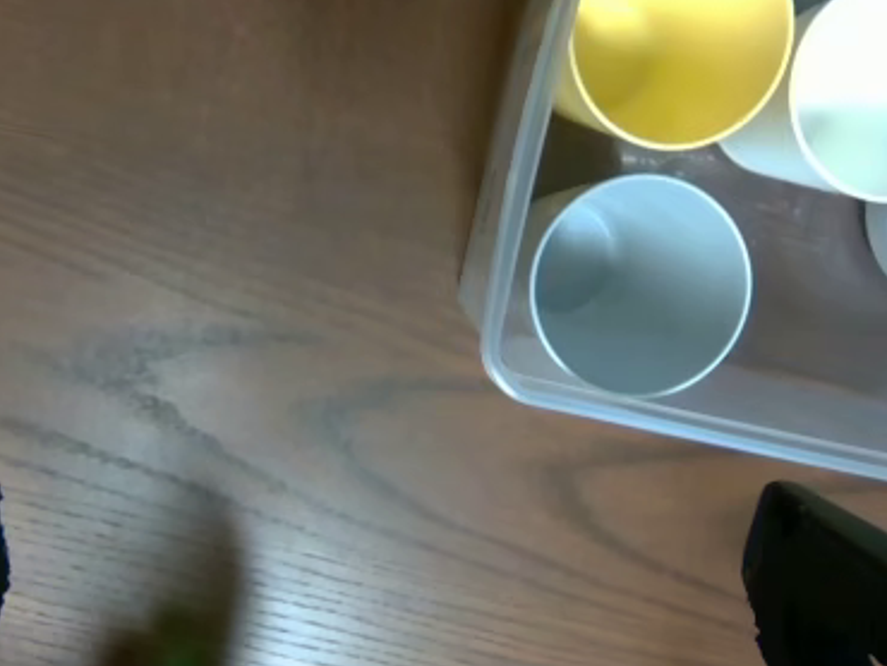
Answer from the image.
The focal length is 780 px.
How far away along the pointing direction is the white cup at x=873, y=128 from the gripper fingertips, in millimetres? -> 197 millimetres.
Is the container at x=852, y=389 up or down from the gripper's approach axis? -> Go down.
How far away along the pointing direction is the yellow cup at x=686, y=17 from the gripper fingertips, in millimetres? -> 232 millimetres.
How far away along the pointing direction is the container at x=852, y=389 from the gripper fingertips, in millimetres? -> 228 millimetres.
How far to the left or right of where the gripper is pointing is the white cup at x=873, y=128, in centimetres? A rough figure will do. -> Approximately 18 centimetres to the right.
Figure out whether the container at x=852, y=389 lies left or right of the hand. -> Confirmed: right.
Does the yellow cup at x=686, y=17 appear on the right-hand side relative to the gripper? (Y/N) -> Y
